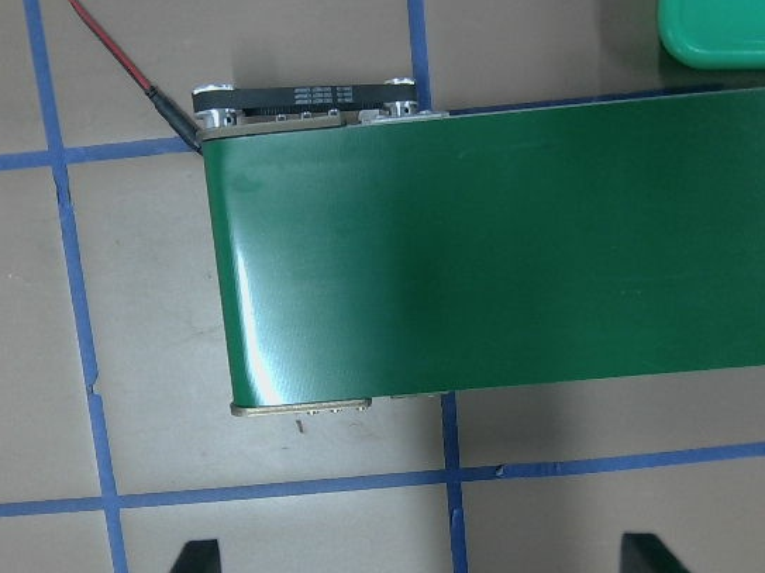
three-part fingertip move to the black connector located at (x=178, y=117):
13cm to the left, 15cm up and 27cm forward
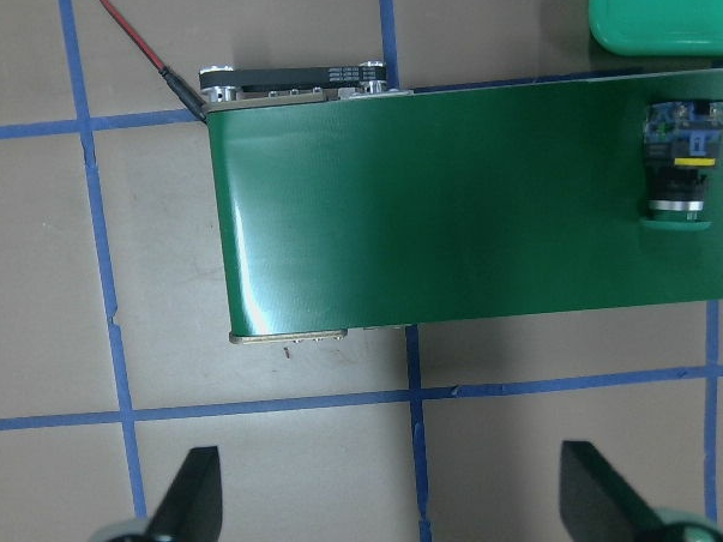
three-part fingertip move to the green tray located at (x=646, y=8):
21cm to the right, 21cm up and 27cm forward
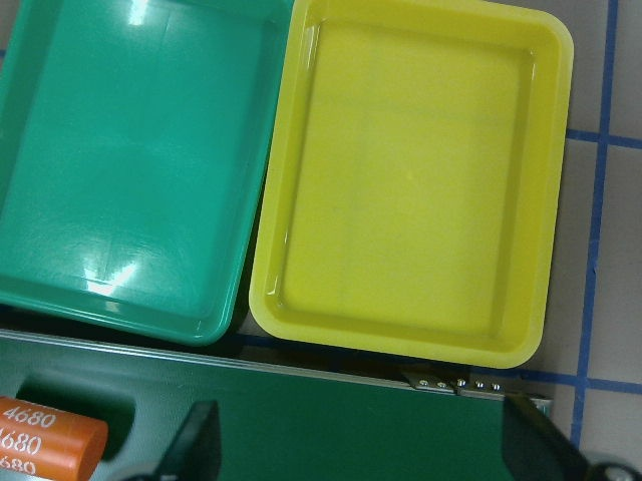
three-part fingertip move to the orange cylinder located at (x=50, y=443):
21cm to the left, 11cm down and 17cm forward
